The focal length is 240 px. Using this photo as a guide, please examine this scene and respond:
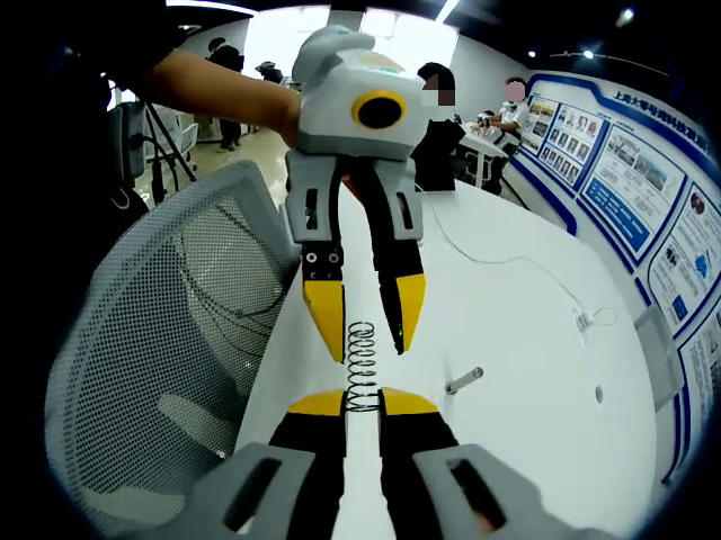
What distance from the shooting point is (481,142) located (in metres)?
1.72

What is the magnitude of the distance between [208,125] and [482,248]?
395.1 centimetres

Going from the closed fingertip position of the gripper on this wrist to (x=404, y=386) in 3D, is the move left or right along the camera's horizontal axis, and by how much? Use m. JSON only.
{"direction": "right", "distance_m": 0.040}

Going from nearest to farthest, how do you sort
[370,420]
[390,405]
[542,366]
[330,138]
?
[390,405]
[330,138]
[370,420]
[542,366]

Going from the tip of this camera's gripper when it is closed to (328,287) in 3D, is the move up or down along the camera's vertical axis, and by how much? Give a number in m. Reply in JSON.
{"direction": "up", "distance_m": 0.057}

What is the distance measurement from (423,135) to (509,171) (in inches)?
181.09

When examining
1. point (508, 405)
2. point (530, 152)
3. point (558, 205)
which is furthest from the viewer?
point (530, 152)

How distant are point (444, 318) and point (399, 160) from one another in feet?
0.77

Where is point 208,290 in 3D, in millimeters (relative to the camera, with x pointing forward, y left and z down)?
(219, 170, 14)

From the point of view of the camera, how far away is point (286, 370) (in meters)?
0.23

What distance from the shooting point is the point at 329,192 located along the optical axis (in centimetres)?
13.5

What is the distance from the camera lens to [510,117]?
1720 millimetres

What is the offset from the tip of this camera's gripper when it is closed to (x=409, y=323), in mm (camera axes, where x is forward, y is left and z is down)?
(10, -22, -35)

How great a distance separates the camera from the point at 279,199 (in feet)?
5.91

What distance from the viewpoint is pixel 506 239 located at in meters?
0.52

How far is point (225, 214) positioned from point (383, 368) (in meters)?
0.25

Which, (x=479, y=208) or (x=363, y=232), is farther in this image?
(x=479, y=208)

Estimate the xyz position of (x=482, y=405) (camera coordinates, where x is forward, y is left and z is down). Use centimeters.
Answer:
(23.5, -14.4, 15.7)

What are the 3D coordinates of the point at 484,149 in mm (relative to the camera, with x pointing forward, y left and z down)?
(1713, -1081, -1163)

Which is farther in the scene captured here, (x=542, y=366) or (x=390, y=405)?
(x=542, y=366)

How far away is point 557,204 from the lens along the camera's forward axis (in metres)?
2.21

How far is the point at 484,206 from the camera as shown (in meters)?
0.62

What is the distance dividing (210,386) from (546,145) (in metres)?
4.12

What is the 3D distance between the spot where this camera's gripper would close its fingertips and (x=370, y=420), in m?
0.12

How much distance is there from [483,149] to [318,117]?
2.23 m

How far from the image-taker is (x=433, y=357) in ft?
0.89

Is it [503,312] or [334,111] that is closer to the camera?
[334,111]
